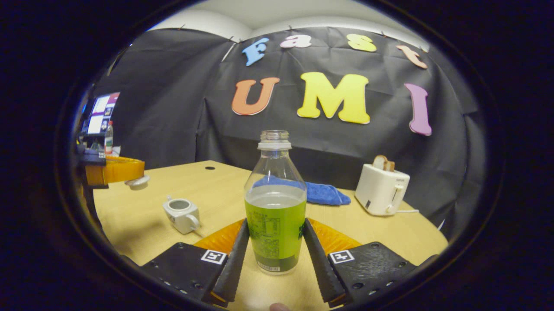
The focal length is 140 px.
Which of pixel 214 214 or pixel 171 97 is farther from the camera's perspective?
pixel 171 97

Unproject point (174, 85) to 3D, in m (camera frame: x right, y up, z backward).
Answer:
(-0.762, 0.611, -0.651)

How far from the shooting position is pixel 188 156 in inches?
34.16

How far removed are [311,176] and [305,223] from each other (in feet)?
1.75

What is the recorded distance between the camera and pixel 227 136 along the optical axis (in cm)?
81.4

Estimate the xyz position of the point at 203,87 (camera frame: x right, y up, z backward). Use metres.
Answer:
(-0.610, 0.667, -0.859)

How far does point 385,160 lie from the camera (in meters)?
0.38

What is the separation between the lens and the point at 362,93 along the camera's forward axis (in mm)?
514

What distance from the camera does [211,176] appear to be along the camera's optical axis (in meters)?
0.57

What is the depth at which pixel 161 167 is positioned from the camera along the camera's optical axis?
699 mm

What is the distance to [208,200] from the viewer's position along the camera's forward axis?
1.164 ft

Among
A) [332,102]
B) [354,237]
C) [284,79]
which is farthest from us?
[284,79]

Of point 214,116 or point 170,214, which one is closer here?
point 170,214

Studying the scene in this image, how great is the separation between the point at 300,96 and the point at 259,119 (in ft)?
0.87

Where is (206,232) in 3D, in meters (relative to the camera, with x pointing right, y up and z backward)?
(-0.143, -0.167, -0.212)

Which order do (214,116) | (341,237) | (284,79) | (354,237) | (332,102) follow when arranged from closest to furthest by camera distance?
(341,237), (354,237), (332,102), (284,79), (214,116)

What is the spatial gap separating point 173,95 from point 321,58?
102.5 centimetres

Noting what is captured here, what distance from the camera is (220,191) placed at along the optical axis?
0.43m

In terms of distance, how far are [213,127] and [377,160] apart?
38.78 inches

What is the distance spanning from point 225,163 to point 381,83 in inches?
42.49

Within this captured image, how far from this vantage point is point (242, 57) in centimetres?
85.2

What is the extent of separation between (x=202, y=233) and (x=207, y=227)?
27 millimetres

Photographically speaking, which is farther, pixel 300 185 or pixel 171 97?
pixel 171 97
